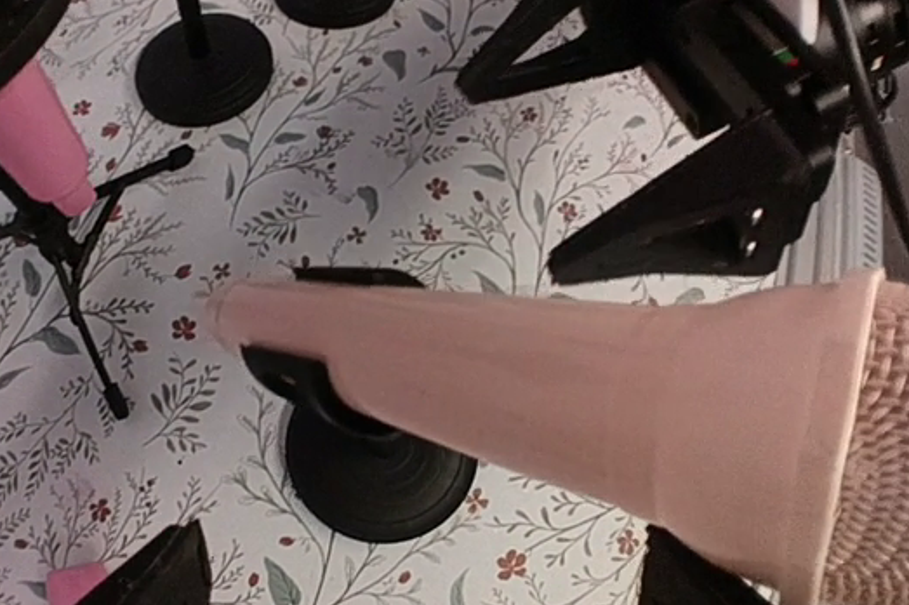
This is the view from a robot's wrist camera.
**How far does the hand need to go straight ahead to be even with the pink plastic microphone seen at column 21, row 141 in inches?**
4.2

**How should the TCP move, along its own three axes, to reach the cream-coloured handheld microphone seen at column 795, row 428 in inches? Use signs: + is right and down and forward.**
[1.8, -1.7, -0.6]

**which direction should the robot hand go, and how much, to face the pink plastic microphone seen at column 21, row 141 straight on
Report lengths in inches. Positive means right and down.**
[-5.3, -2.1]

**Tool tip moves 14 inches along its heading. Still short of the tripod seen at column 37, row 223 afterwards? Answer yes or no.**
no

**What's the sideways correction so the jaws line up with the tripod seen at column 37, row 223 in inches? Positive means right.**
-8.6

